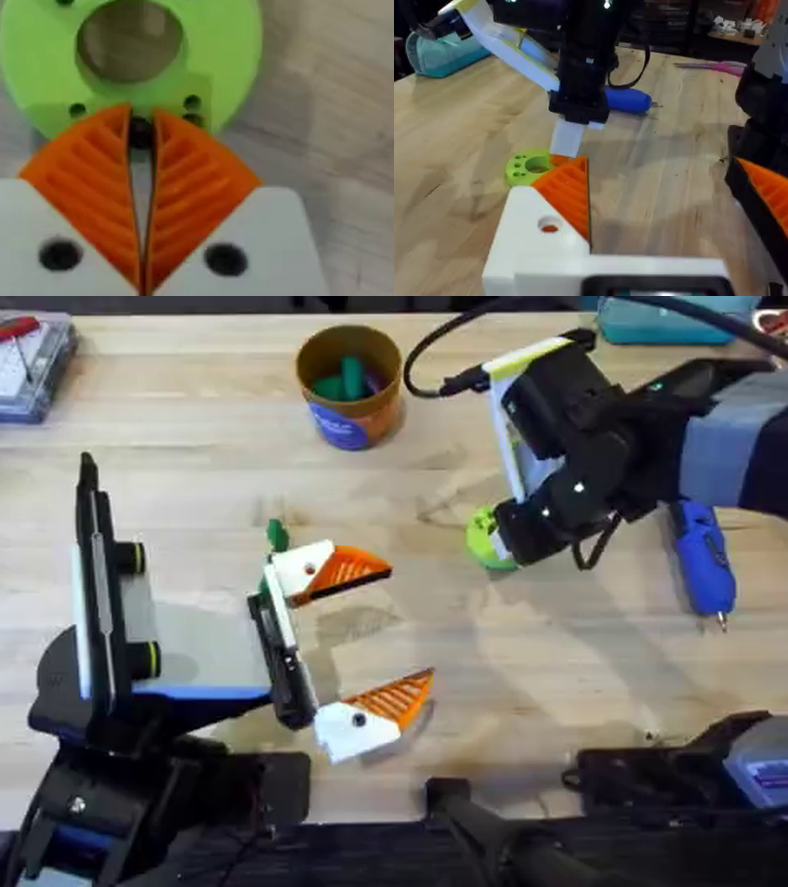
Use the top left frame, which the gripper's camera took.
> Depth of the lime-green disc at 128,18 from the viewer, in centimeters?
roughly 20.2 centimeters
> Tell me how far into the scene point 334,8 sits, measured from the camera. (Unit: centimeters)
roughly 21.4 centimeters
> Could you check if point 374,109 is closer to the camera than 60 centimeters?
yes
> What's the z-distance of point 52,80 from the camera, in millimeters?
roughly 196 millimeters
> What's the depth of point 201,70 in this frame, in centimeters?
roughly 20.4 centimeters
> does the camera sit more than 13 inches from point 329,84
no
